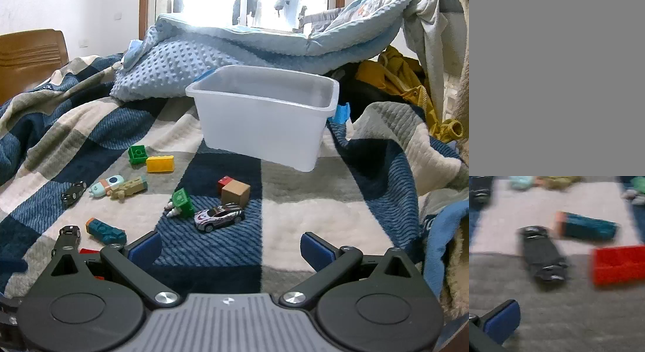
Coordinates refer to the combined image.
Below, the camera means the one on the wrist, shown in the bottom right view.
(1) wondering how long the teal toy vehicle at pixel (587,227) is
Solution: Around 58 millimetres
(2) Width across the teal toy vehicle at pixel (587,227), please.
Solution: Around 22 millimetres
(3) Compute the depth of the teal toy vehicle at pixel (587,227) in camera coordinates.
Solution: Around 234 millimetres
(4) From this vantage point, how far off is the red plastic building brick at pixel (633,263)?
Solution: Around 213 millimetres
